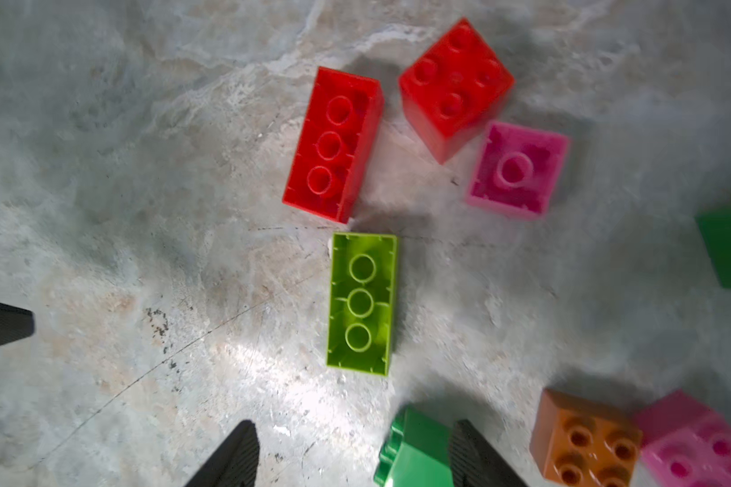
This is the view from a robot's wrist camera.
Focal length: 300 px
If the end effector should aim straight at the green brick at 415,468, what in-plane move is needed? Answer in a sentence.
The horizontal and vertical correction to target the green brick at 415,468 is 3.0 cm right and 5.0 cm down.
how far ahead of the gripper tips is the green brick at 415,468 along its axis
Answer in a sentence.
Moving straight along its axis, the tool tip reaches the level of the green brick at 415,468 after 2.1 cm.
